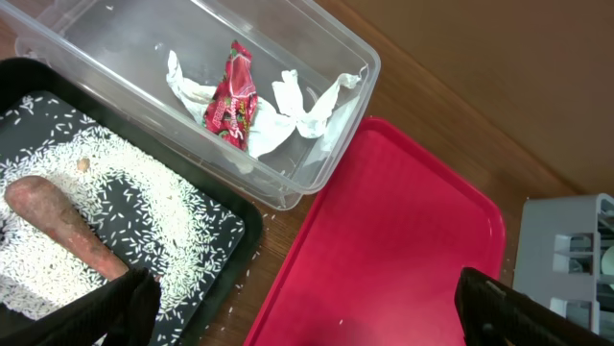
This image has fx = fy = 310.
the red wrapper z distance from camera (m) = 0.343
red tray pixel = (385, 239)
